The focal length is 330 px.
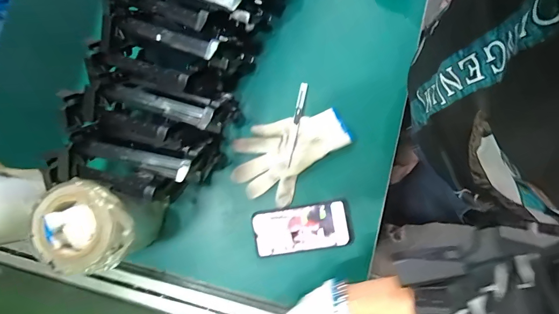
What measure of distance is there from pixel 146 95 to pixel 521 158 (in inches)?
16.99

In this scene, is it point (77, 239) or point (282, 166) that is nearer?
point (77, 239)

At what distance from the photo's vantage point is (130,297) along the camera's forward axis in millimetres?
546

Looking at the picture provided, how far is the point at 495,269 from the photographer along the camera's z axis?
31.7cm

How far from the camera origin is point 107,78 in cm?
44.7

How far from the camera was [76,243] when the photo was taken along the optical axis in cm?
45.1

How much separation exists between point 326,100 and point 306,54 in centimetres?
9.8

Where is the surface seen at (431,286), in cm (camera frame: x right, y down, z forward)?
(15.0, 12.8, 32.5)

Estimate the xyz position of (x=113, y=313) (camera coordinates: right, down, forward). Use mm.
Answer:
(-297, 279, 589)

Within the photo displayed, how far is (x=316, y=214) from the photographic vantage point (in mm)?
559

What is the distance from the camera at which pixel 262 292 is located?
56.7 centimetres

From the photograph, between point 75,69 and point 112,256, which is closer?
point 112,256

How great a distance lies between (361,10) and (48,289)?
76.8 cm

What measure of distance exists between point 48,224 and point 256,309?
324 mm

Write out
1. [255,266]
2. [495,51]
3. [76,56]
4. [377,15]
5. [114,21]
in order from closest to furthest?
[495,51] → [114,21] → [255,266] → [377,15] → [76,56]

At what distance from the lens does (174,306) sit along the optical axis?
54.2cm

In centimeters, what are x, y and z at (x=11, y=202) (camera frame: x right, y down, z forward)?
(-36.7, 6.2, 45.1)

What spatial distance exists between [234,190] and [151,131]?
0.179m

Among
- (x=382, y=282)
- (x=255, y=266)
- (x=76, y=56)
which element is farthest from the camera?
(x=76, y=56)

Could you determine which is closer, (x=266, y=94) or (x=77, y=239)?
(x=77, y=239)

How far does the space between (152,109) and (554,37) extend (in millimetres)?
430

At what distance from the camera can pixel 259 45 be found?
60.1 cm

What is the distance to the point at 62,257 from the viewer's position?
0.445 meters
